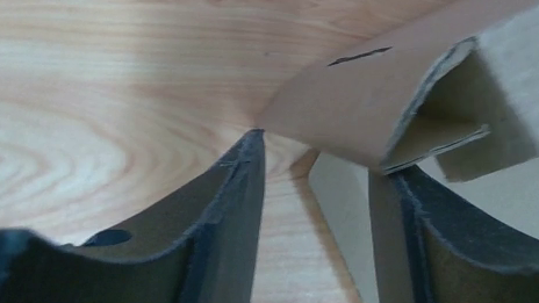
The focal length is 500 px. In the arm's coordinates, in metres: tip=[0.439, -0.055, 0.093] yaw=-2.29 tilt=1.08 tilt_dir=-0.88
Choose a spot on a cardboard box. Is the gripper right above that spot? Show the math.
Cardboard box: pixel (504, 72)
Spot straight below the gripper: (315, 142)
Offset right in the picture ≈ 0.024 m
Offset up in the picture ≈ 0.013 m
Picture right, in the arm's axes = (cos(yaw), sin(yaw)) = (cos(-2.29), sin(-2.29)) = (-0.659, -0.752)
Picture up, in the arm's axes = (-sin(yaw), cos(yaw)) = (0.752, -0.659)
Move = offset right × picture right + offset up × picture up = 0.024 × (-0.659, -0.752) + 0.013 × (0.752, -0.659) = (-0.006, -0.027) m
New position = tip + move = (0.439, -0.055) + (-0.006, -0.027) = (0.433, -0.082) m
Length of the move = √((-0.006)² + (-0.027)²) = 0.028 m
Lined up (within 0.02 m)? 0.028 ≥ 0.02, so no
